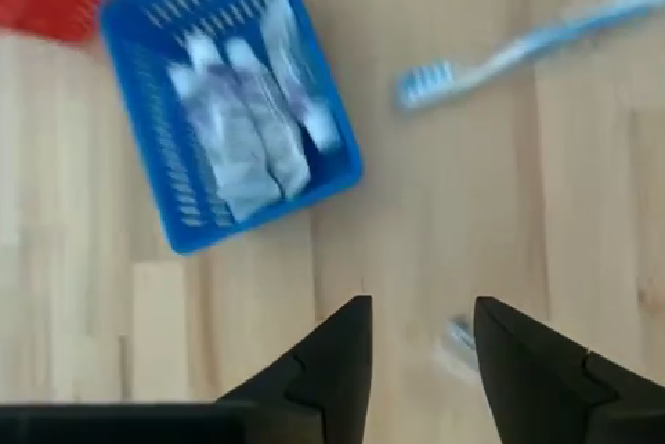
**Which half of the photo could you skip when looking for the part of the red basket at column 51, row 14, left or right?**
right

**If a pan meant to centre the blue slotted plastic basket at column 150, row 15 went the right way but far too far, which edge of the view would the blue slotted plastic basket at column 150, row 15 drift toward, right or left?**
right

